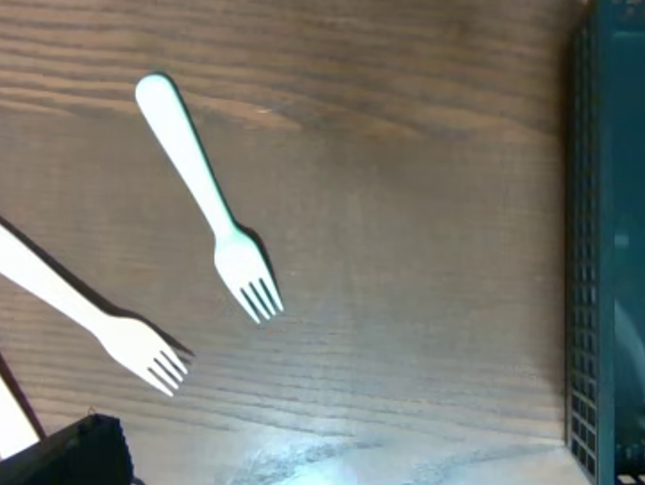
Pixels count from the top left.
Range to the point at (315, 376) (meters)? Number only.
0.346
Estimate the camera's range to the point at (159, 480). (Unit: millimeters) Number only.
350
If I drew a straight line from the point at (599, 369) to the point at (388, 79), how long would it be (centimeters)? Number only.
20.5
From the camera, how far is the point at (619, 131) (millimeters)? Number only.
336
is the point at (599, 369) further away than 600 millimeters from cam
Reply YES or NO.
NO.
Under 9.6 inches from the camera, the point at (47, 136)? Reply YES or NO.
NO.
